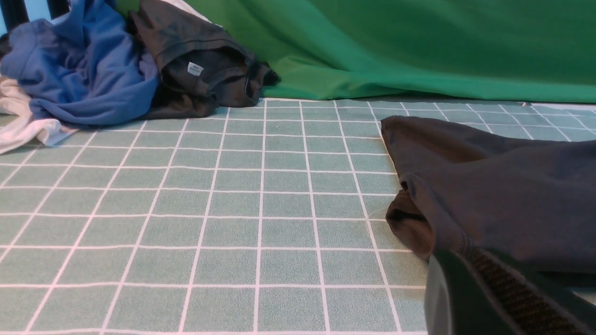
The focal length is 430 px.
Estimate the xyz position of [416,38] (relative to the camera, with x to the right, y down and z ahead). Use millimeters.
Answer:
(172, -188, 628)

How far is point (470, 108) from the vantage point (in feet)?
1.999

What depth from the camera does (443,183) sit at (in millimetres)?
382

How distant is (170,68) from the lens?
1.701 ft

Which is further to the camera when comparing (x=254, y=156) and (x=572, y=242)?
(x=254, y=156)

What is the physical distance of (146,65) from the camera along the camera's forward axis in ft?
1.710

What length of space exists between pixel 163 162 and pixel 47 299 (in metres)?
0.184

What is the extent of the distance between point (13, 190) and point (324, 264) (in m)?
0.294

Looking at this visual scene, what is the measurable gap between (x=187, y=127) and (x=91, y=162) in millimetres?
119

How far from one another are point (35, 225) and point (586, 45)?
734mm

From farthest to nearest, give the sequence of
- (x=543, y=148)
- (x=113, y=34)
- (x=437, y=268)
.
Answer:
(x=113, y=34) → (x=543, y=148) → (x=437, y=268)

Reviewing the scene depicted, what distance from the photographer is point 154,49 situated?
519 millimetres

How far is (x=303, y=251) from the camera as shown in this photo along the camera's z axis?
345 mm

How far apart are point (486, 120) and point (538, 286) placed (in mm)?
541

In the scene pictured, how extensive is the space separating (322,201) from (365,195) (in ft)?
0.149

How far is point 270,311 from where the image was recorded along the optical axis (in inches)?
11.58

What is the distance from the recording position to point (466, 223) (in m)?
0.335

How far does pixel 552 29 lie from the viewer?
62.1cm

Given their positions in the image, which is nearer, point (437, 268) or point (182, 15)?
point (437, 268)

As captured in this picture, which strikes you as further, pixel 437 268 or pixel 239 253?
pixel 239 253

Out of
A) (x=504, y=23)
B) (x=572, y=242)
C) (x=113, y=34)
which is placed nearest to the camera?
(x=572, y=242)

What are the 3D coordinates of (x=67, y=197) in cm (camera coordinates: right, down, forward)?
(-20.8, 2.7, 39.1)

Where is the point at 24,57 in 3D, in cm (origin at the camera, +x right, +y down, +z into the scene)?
(-31.1, -12.5, 49.4)
